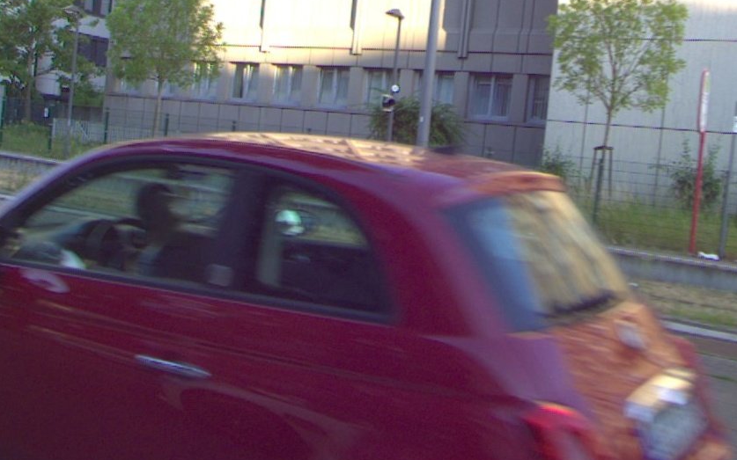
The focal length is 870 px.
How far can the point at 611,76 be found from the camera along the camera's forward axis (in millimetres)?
23749

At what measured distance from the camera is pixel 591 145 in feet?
79.1

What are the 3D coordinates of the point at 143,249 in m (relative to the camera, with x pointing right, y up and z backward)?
(-0.73, -0.06, -2.89)

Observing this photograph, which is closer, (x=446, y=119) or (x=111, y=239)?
(x=111, y=239)

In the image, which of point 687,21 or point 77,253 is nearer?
point 77,253

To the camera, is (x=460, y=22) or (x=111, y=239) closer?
(x=111, y=239)

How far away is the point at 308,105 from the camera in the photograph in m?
33.1

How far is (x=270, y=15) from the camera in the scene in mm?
33910

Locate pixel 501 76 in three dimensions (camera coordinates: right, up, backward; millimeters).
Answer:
(4503, 5008, -29048)

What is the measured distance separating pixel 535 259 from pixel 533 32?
26.6 meters

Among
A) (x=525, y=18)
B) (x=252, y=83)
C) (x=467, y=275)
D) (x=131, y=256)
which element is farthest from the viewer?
(x=252, y=83)

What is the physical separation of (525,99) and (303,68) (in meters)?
9.57

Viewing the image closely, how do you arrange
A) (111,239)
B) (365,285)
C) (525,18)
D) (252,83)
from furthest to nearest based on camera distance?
1. (252,83)
2. (525,18)
3. (365,285)
4. (111,239)

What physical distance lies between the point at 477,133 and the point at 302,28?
8.64 meters

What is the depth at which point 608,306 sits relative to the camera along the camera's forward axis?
2495mm

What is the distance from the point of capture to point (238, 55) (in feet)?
115

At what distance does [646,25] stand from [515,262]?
891 inches

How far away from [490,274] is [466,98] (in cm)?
2766

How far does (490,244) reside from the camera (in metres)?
2.41

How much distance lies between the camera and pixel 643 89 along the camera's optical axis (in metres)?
19.9

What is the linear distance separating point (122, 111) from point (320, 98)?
10511 mm

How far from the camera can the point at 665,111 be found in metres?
22.9

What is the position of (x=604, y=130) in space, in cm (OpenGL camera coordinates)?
(659, 268, -2392)
